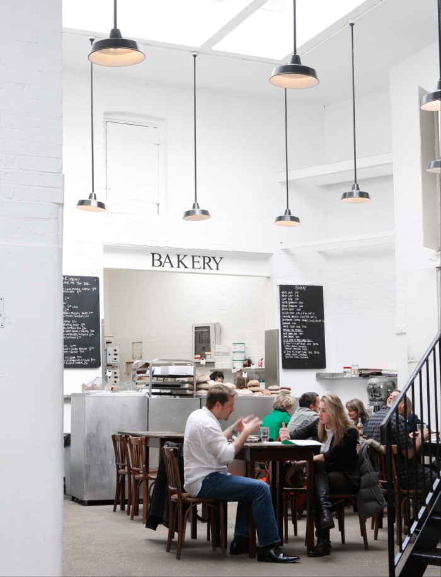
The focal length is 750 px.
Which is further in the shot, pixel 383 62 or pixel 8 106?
pixel 383 62

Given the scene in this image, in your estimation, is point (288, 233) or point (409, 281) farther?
point (288, 233)

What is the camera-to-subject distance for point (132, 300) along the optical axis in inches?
599

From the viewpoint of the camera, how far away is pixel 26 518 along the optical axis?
4.01 metres

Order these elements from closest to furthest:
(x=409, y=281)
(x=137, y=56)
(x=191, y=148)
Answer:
(x=137, y=56)
(x=409, y=281)
(x=191, y=148)

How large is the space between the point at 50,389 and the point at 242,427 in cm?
195

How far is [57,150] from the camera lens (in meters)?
4.31

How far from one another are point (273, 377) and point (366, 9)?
18.3ft

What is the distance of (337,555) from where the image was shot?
18.5 ft

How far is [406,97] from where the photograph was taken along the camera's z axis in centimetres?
1045

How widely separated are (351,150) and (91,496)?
22.9 ft

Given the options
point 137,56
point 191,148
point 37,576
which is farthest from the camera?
point 191,148

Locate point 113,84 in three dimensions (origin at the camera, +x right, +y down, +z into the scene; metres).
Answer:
(-1.59, -3.05, 11.11)

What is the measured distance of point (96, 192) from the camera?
35.7ft

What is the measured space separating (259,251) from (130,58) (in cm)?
590

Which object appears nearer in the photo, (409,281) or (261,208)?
(409,281)

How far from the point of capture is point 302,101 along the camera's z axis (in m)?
12.4

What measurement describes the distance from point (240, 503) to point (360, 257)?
23.2 feet

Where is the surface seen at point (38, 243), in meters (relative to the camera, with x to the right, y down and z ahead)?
(-1.02, -0.25, 4.19)

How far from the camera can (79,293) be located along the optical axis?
413 inches

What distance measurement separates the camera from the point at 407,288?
9609mm

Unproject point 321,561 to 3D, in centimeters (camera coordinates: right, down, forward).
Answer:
(74, 199, 543)

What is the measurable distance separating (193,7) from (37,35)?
6.50 metres
